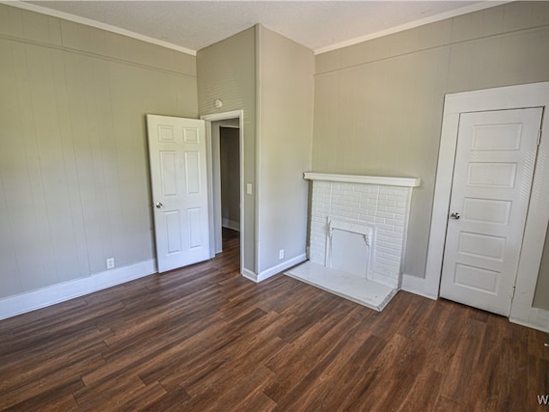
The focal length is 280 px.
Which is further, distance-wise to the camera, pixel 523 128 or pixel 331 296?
pixel 331 296

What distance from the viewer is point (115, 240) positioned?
10.7 ft

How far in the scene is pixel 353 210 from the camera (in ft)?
11.2

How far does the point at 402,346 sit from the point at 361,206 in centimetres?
158

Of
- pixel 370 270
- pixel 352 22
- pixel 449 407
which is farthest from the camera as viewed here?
pixel 370 270

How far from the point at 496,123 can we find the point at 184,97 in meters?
3.43

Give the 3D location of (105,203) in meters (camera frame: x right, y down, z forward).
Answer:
(-1.90, -0.03, 3.12)

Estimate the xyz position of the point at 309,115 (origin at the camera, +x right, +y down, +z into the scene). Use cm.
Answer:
(46, -120, 368)

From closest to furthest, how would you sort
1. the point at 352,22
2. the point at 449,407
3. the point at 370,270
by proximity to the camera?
the point at 449,407, the point at 352,22, the point at 370,270

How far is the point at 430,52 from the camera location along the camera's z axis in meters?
2.76

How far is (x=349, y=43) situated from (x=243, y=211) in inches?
93.0

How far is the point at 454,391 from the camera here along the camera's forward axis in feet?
6.03

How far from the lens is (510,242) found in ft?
8.32

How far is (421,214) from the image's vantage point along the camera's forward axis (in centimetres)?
300

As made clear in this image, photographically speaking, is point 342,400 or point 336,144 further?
point 336,144

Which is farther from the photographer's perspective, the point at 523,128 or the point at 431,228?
the point at 431,228

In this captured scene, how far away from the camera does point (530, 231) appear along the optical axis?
2419 mm

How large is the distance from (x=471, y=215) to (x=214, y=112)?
3114 mm

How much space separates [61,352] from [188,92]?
3090mm

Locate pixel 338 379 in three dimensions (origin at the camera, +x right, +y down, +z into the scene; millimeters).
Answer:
(445, 1211, 1930)

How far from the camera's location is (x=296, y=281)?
342 centimetres

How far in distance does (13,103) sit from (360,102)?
3.47 m

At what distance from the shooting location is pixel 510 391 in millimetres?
1836
